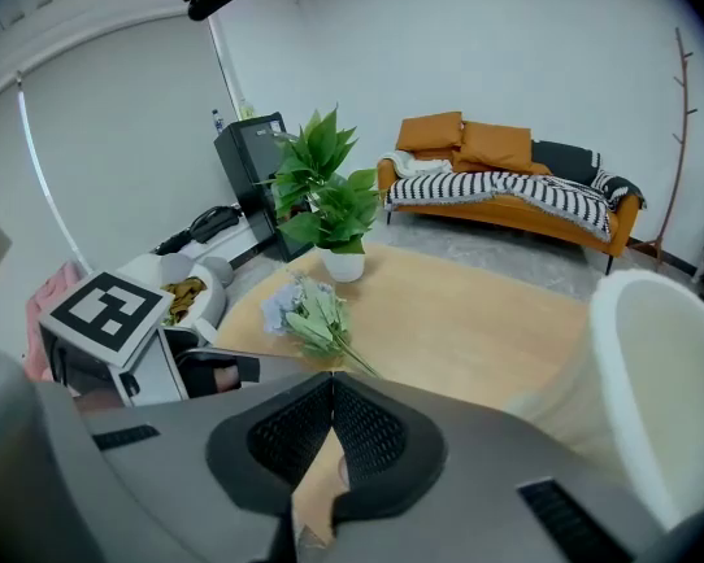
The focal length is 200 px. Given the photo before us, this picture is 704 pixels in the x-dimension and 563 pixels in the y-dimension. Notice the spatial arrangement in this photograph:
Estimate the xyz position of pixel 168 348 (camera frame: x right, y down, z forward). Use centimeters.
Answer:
(-9.8, 3.7, 7.8)

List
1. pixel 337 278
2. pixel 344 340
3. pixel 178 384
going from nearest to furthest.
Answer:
pixel 178 384 < pixel 344 340 < pixel 337 278

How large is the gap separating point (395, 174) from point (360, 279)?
1.30 metres

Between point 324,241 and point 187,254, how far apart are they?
5.328 ft

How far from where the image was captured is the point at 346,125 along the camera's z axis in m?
1.81

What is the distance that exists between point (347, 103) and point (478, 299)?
2.33m

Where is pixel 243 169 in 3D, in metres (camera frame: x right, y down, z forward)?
(-0.694, -0.733, 1.053)

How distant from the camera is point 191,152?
1162 millimetres

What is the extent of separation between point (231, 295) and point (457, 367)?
153.6 cm

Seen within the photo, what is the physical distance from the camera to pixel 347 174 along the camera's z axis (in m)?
2.22

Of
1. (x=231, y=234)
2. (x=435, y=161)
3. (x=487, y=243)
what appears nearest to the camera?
(x=487, y=243)

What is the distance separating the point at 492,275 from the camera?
1.176 ft

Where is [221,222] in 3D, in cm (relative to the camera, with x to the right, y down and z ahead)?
(-106.4, -48.5, 136.9)

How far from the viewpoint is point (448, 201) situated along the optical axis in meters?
1.16

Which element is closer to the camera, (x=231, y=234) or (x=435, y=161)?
(x=435, y=161)

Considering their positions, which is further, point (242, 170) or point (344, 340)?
point (242, 170)

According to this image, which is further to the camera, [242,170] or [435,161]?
[435,161]

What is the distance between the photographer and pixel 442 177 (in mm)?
1250

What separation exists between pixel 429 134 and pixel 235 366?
1822 millimetres

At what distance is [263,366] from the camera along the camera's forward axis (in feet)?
0.42

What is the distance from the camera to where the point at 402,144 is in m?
1.43

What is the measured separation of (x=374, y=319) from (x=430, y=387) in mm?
144

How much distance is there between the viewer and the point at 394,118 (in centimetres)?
151.9
